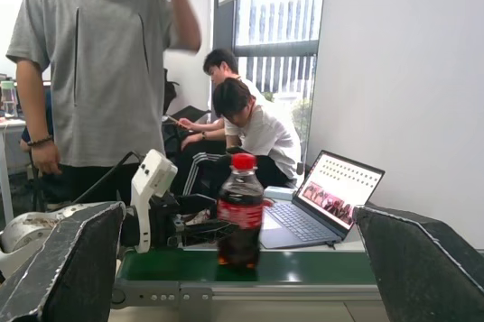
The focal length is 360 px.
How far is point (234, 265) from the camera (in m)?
0.462
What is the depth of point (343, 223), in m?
1.038
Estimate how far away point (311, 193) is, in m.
1.196
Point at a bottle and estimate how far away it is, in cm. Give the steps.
Position in the image: (239, 206)
Endpoints: (240, 153), (240, 267)
Size in the image = 267 − 153 = 114 px
Actual size ≈ 14.7 cm
Distance from the camera = focal length × actual size ÷ size in the image = 360 × 14.7 ÷ 114 = 46.4 cm
